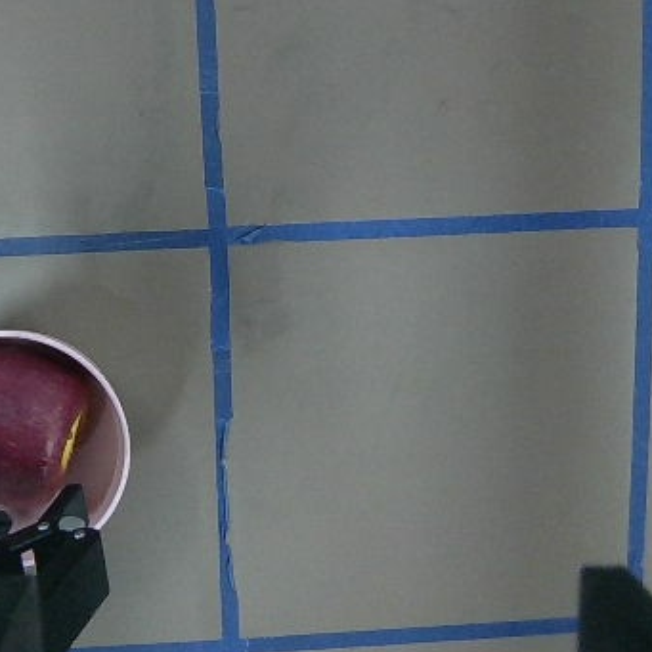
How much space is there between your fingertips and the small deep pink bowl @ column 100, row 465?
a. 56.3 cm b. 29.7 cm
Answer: b
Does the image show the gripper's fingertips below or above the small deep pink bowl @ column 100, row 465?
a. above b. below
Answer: b
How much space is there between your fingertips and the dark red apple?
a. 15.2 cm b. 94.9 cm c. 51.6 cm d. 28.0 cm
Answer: d
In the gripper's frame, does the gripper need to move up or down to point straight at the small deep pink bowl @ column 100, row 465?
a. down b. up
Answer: a
